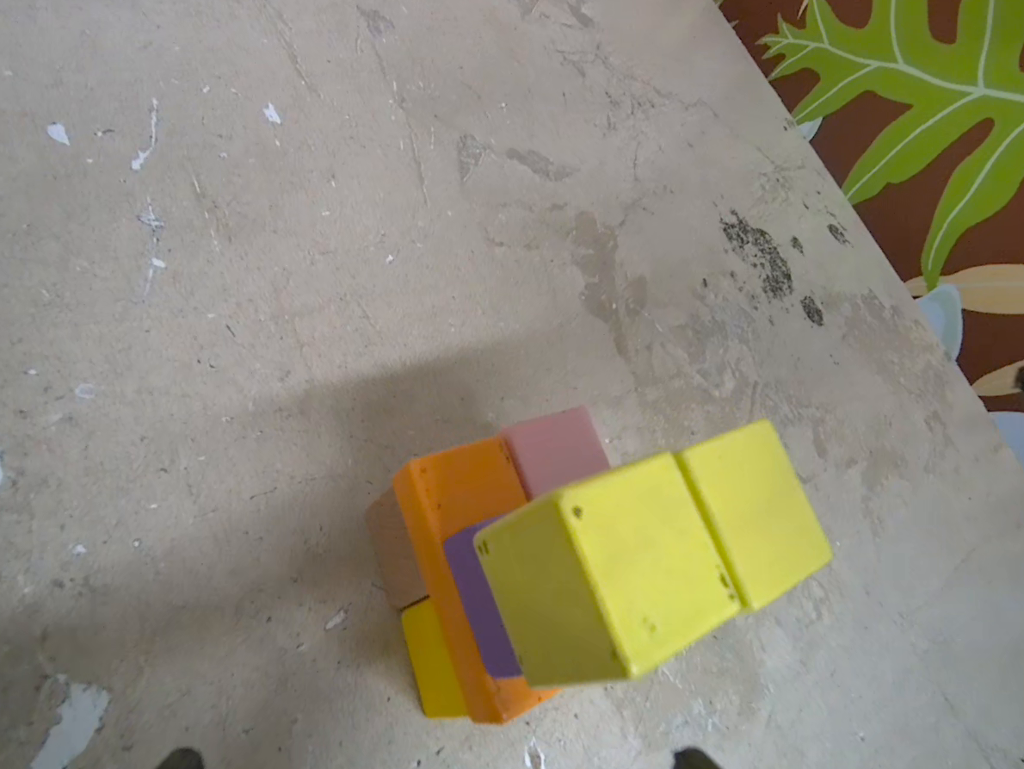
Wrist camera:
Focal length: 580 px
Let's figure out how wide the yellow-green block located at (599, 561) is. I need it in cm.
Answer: 3.9
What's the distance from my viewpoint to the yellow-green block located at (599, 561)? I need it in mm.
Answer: 91
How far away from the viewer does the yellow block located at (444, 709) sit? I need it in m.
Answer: 0.151
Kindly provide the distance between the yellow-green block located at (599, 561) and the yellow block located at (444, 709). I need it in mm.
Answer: 79
